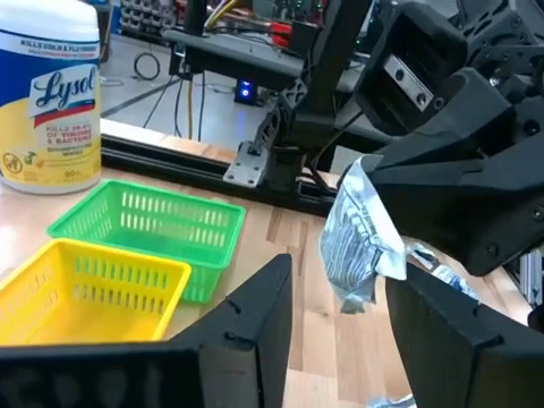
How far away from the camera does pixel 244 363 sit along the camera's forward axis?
5.4 cm

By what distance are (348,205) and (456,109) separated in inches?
2.69

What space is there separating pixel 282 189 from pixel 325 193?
75mm

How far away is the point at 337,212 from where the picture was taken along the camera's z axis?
0.392 ft

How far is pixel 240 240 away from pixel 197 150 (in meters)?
0.263

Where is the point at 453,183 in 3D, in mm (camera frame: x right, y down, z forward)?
(61, -7, 118)

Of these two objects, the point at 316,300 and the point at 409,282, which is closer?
the point at 409,282

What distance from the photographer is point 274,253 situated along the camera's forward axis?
1.483 feet

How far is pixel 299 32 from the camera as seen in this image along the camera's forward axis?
3.244ft

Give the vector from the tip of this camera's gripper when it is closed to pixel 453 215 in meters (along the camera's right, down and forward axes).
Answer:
(0.049, -0.015, 0.028)

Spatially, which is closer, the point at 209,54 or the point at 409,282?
the point at 409,282

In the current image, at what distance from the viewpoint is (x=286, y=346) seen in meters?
0.089

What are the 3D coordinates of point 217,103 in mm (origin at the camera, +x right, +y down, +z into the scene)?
(-550, -1022, 3830)

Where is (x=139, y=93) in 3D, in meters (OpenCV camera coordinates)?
(-1.235, -1.043, 3.610)

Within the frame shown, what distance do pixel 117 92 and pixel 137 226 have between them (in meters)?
3.485

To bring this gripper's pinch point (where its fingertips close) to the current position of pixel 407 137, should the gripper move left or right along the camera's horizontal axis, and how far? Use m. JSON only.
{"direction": "right", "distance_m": 0.027}

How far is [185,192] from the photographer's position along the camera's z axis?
53.8 centimetres

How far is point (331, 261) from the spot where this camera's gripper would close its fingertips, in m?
0.014

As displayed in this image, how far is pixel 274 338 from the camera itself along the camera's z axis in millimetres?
75

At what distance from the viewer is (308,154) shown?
1.765 feet

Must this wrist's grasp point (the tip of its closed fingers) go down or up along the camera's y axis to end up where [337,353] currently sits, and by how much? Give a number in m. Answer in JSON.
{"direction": "down", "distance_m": 0.117}

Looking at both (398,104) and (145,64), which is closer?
(398,104)

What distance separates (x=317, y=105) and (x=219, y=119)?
9.991 feet

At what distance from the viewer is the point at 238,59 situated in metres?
0.867

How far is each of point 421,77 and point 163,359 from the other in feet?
0.623

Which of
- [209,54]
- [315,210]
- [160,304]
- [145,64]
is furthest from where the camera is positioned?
[145,64]

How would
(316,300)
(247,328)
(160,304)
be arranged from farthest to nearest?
(316,300) → (160,304) → (247,328)
